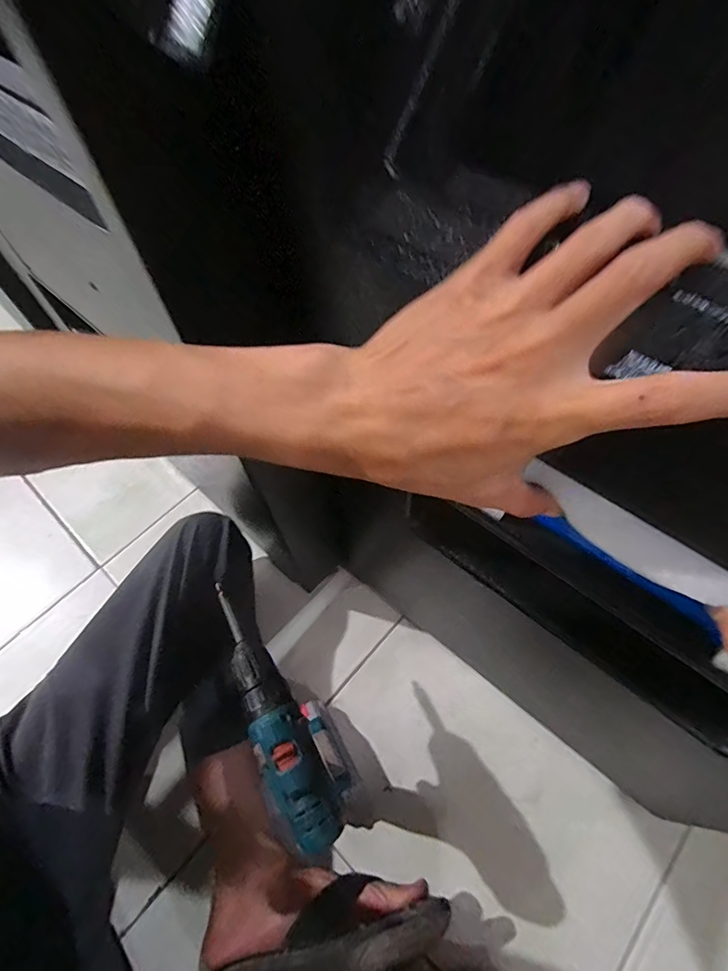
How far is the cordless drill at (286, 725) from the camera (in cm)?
51.6
